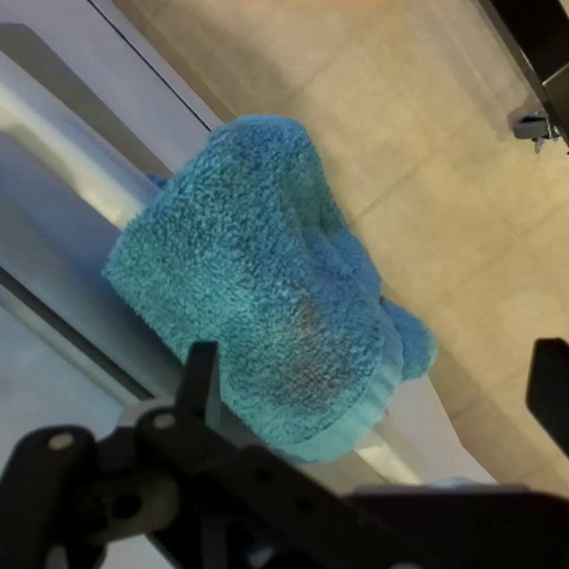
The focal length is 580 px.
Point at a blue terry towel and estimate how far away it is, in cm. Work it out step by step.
Location: (241, 269)
Edges: (175, 176), (391, 394)
Size in pixels = sqrt((391 - 175)^2 + (394 - 176)^2) = 307 px
Actual size: about 11.2 cm
Distance = focal length * actual size / size in pixels = 580 * 11.2 / 307 = 21.2 cm
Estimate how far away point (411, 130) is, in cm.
92.1
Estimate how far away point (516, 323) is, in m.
1.050
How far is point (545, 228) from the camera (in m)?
0.992
